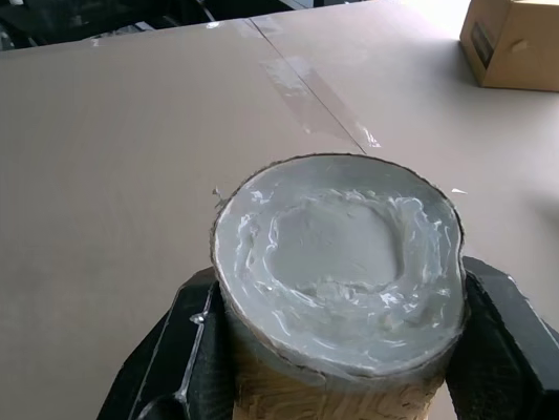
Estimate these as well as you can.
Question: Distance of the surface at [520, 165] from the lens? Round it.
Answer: Approximately 35 cm.

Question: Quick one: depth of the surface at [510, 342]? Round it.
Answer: Looks like 6 cm.

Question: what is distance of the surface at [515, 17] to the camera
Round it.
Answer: 38 cm from the camera.

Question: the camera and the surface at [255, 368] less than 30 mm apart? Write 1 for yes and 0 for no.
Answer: 0

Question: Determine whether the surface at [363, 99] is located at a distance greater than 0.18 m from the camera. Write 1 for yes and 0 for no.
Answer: 1

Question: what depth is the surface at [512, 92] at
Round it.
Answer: The depth is 43 cm.

